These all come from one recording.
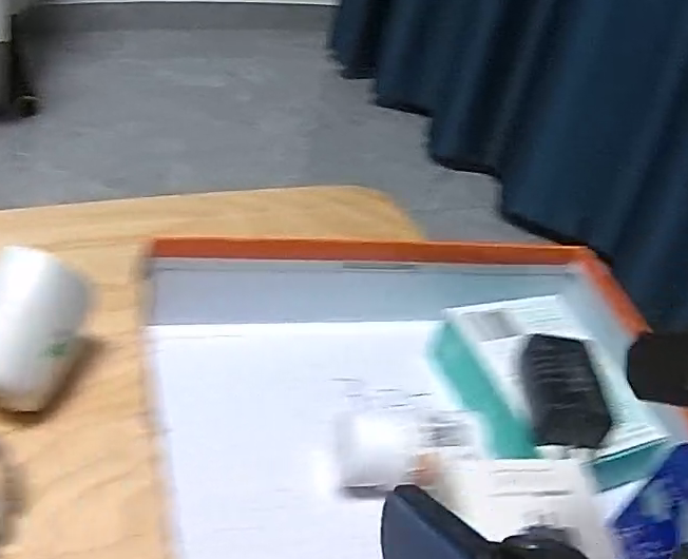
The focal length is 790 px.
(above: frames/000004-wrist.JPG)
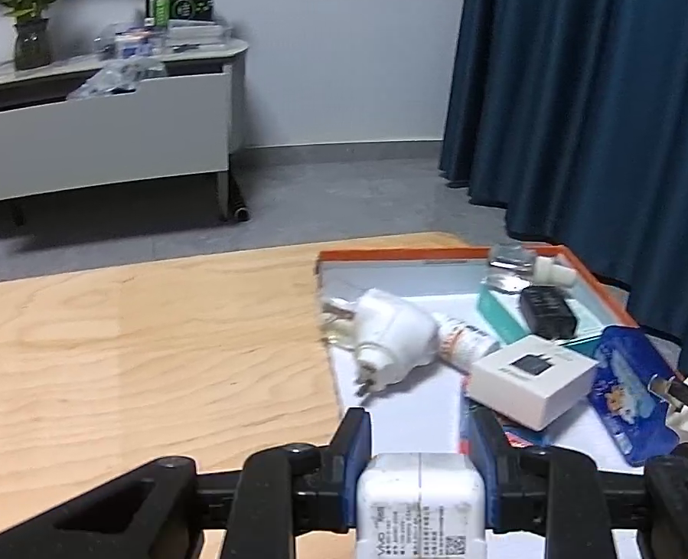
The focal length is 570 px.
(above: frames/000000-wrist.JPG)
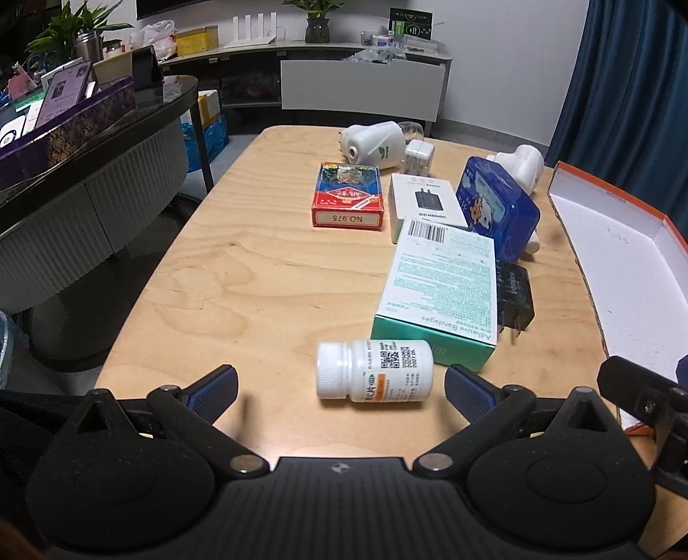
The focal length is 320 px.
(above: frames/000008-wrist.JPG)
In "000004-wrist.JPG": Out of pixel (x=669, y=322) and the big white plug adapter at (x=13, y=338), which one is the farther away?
Pixel (x=669, y=322)
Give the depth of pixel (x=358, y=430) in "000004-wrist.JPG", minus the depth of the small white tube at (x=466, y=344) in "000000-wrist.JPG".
-97 mm
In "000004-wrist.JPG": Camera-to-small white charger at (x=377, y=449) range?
284 mm
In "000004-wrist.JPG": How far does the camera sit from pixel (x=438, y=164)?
1356 mm
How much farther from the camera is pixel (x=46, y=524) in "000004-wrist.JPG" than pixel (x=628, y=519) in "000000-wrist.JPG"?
168 mm
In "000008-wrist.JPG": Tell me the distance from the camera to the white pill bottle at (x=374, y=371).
138 mm
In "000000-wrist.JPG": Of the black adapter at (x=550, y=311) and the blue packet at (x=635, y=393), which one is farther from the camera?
The black adapter
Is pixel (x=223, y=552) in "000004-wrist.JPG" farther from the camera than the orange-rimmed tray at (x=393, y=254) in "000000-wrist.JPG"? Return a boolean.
False
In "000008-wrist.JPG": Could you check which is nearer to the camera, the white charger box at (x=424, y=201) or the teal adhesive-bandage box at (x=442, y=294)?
The teal adhesive-bandage box
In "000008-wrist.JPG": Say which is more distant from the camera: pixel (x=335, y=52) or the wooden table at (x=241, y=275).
Pixel (x=335, y=52)
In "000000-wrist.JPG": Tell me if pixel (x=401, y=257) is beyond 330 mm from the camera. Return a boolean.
True
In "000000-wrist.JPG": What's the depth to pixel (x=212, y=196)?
1527 mm
